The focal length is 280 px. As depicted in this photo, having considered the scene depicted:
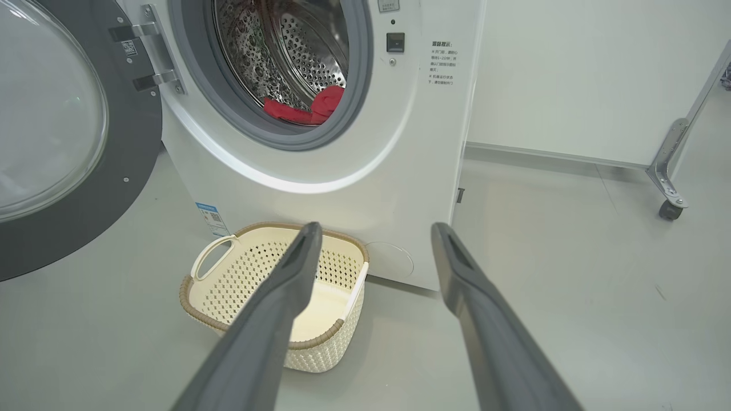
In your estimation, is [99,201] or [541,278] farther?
[541,278]

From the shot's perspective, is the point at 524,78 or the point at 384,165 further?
the point at 524,78

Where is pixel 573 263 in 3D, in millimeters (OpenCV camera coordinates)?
(455, 130, 600)

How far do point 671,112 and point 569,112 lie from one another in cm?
23.4

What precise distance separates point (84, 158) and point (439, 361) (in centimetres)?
58.8

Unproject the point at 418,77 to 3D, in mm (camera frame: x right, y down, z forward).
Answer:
(60, -141, 312)

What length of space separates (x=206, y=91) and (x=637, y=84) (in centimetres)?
96.5

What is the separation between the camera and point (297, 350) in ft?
1.18

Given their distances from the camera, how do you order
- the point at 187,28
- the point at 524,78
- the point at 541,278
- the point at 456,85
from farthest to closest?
1. the point at 524,78
2. the point at 541,278
3. the point at 187,28
4. the point at 456,85

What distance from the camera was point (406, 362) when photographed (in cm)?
44.9

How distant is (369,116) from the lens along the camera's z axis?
0.38 m

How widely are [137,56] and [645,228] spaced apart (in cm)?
109.9

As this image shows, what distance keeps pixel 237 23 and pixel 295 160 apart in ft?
1.03

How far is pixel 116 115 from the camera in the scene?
37.7 cm

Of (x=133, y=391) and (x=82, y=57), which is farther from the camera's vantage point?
(x=133, y=391)

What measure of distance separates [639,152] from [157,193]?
4.799 feet

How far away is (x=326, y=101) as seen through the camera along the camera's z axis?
1.520ft

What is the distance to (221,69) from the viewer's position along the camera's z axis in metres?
0.47

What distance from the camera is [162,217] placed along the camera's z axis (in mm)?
800

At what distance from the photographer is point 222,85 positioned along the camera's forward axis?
18.27 inches

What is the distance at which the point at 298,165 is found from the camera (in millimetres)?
472

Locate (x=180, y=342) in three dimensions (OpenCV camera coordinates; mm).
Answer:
(-327, 248, 490)

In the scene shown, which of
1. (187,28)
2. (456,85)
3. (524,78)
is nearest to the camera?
(456,85)
